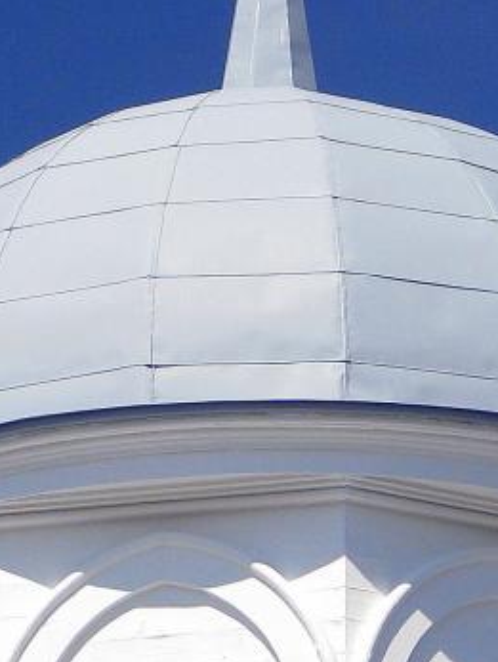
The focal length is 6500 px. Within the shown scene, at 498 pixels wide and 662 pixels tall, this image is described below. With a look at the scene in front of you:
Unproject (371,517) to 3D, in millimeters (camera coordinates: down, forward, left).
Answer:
(880, 30633, -575)

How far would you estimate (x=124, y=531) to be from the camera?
101 feet

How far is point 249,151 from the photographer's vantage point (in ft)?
108

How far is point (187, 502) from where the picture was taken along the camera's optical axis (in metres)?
30.7

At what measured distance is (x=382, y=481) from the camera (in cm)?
3046

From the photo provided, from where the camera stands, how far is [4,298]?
32.0 metres

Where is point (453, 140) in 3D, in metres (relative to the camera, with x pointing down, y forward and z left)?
(-0.99, 33.66, -1.06)

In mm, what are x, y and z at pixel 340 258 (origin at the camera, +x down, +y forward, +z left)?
(-350, 31412, -442)

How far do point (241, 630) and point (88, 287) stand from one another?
210cm

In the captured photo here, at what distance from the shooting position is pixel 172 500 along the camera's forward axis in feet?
101

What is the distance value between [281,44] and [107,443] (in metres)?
5.99

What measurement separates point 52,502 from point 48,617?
0.54 m

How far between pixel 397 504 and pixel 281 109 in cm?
367

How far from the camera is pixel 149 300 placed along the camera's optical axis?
1232 inches

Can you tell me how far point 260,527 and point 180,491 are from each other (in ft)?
1.36

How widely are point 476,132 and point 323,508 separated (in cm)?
430

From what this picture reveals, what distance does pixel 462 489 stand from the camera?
3072cm

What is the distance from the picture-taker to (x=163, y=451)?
30629 millimetres
